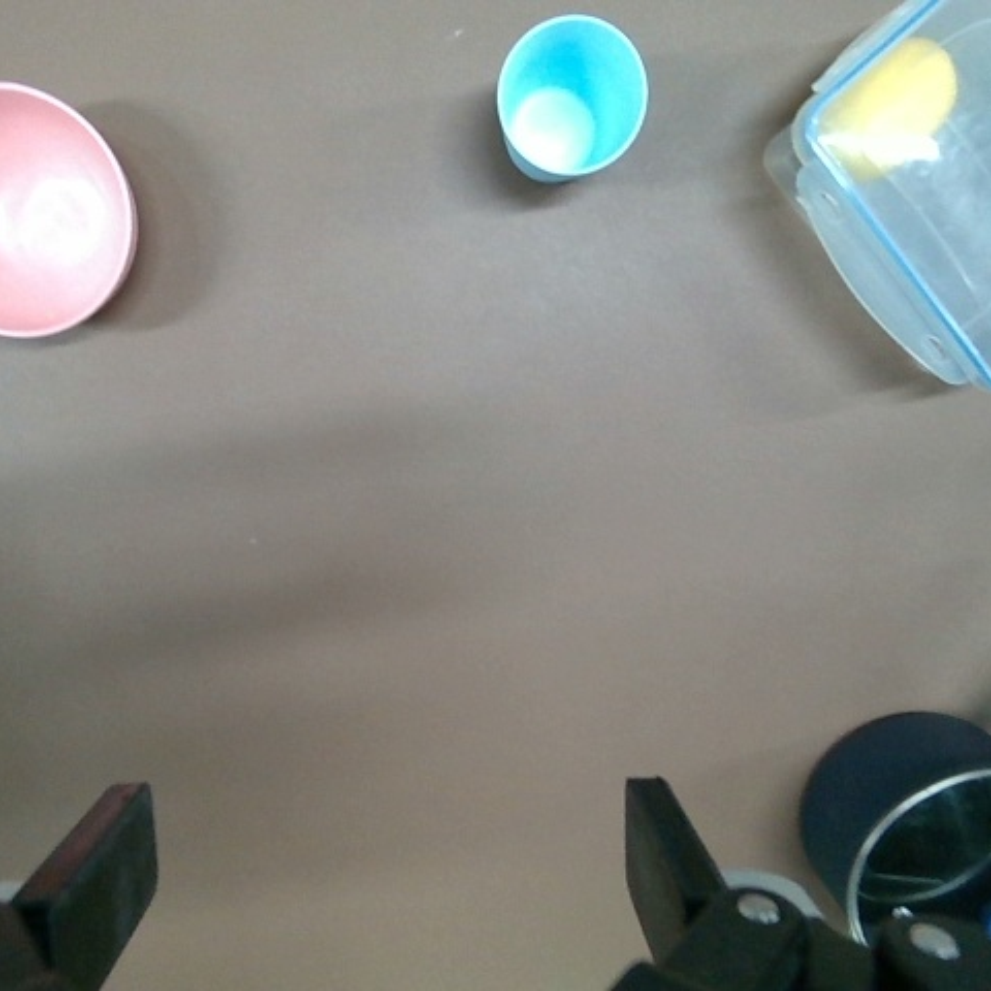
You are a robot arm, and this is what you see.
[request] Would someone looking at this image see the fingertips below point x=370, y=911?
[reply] No.
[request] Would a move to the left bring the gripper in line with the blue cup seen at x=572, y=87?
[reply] No.
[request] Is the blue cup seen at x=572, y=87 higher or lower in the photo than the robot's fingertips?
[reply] Higher.
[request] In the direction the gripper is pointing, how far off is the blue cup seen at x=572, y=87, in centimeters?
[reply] 34
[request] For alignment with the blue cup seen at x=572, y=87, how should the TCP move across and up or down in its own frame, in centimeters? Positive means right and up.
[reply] (9, 27)
